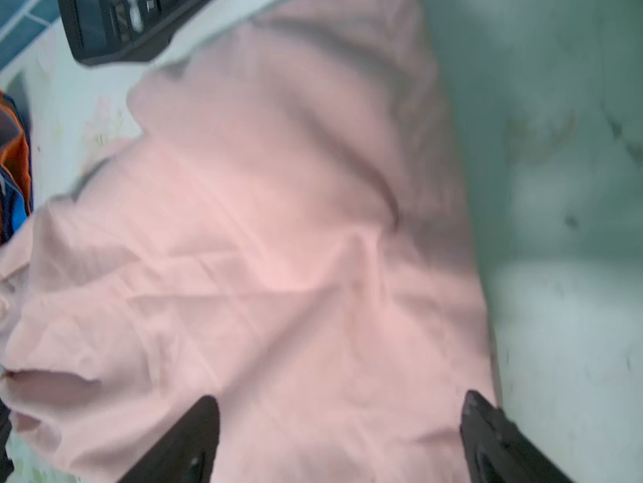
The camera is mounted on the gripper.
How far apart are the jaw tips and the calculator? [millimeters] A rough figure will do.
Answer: 306
